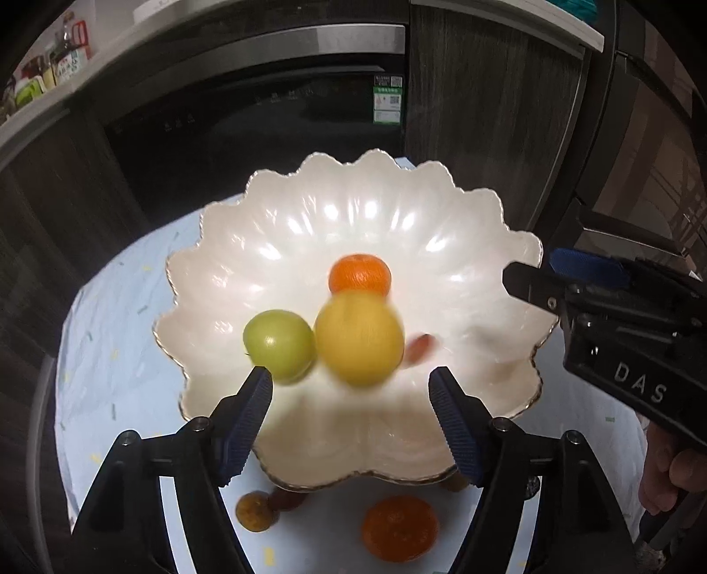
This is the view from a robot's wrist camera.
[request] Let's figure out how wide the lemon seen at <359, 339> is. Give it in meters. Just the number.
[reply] 0.06
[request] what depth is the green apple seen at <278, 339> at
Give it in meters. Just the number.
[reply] 0.15
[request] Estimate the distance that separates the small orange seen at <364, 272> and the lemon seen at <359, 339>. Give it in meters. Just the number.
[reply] 0.06
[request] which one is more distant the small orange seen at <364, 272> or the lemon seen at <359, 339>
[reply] small orange
